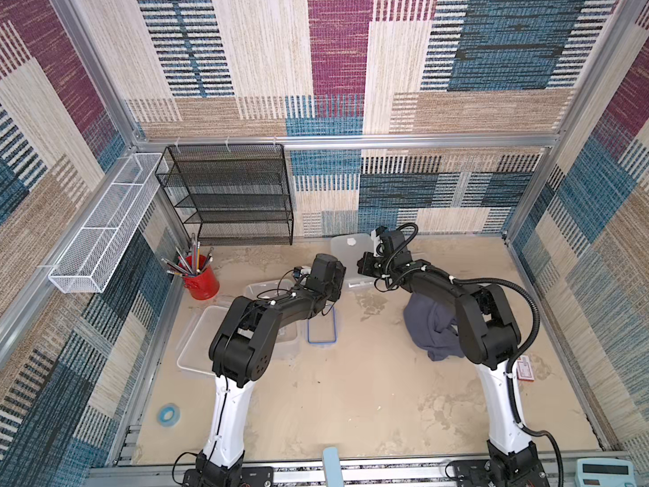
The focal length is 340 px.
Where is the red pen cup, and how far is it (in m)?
(200, 278), 1.013 m
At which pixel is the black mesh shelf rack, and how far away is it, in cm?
(227, 190), 111.2 cm
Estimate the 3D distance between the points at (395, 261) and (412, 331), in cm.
24.1
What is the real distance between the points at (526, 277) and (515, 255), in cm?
10.1
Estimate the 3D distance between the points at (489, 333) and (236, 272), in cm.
81.3
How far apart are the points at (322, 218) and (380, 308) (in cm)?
39.2
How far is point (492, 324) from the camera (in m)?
0.620
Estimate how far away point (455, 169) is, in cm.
106.2
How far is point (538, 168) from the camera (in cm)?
104.8
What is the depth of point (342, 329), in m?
0.995
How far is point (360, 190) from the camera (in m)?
1.119
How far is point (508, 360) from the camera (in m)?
0.605
